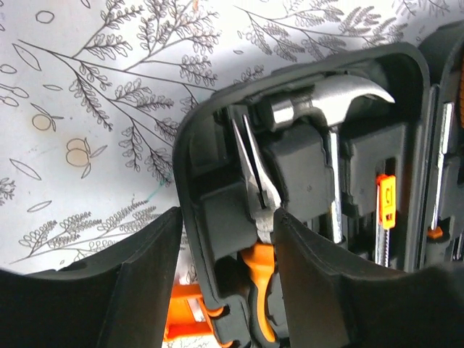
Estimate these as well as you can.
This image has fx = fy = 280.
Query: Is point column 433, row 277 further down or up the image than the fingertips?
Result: Down
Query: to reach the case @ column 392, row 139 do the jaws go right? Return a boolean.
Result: True
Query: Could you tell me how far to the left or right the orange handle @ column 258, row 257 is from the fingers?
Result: 18 mm to the right
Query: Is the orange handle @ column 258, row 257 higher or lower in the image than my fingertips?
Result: Lower
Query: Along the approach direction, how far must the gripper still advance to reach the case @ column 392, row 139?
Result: Around 36 mm
